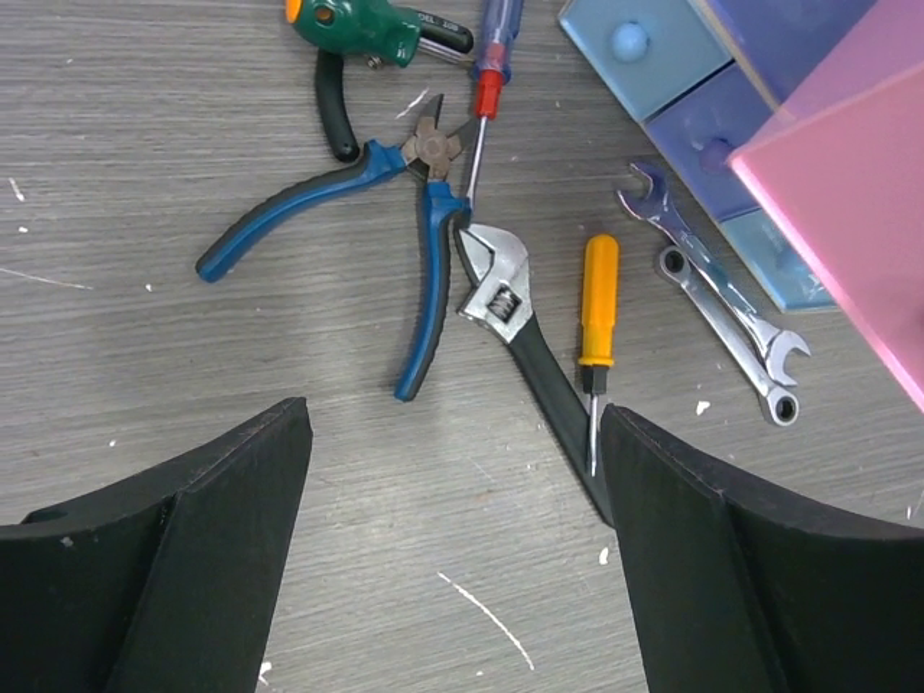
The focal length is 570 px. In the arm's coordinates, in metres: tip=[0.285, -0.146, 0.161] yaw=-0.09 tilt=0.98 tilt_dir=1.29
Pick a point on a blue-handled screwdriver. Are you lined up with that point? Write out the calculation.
Blue-handled screwdriver: pixel (498, 29)
Spot straight below the gripper: (376, 399)
Offset right in the picture ~ 0.056 m
Offset up in the picture ~ 0.194 m
Picture right, in the arm's axes = (cos(yaw), sin(yaw)) = (cos(-0.09), sin(-0.09)) = (0.996, -0.090)
Picture up, in the arm's axes = (-sin(yaw), cos(yaw)) = (0.090, 0.996)
Move = offset right * picture right + offset up * picture up = 0.056 * (0.996, -0.090) + 0.194 * (0.090, 0.996) = (0.073, 0.188) m
Goal = tip + move = (0.285, -0.146) + (0.073, 0.188) = (0.358, 0.042) m
Distance to move = sqrt(0.073**2 + 0.188**2) = 0.202 m
Lined up (within 0.02 m)? 0.202 >= 0.02, so no
